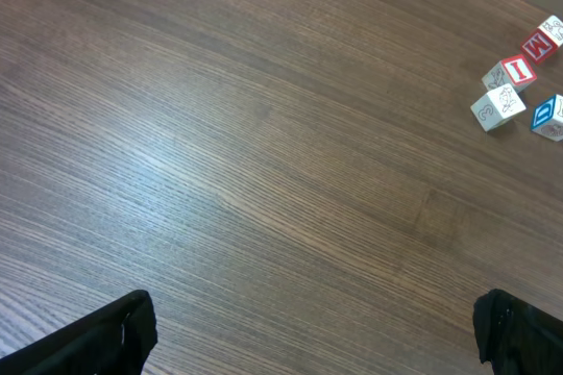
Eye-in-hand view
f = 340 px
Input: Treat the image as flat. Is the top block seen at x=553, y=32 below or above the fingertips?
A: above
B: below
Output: A
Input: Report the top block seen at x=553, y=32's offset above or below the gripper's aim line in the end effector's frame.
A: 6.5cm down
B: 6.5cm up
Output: B
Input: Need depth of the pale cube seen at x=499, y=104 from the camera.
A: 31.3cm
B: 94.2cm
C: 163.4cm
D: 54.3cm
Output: A
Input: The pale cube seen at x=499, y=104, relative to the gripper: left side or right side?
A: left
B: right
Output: B
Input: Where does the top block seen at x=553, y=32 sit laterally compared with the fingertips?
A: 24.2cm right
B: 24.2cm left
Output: A
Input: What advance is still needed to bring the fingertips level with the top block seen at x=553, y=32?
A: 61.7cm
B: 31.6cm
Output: B
